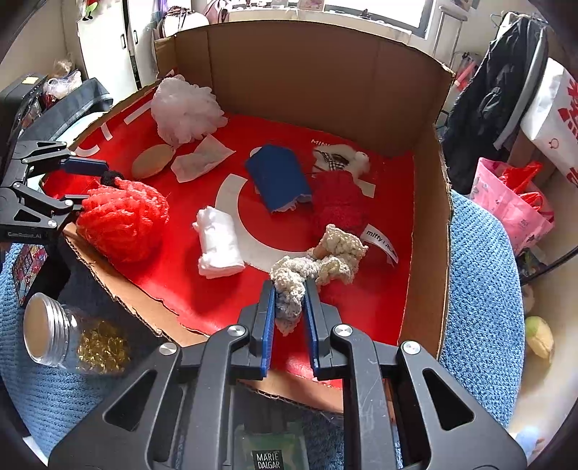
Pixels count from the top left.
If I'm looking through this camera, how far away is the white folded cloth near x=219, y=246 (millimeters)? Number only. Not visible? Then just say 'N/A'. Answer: 143
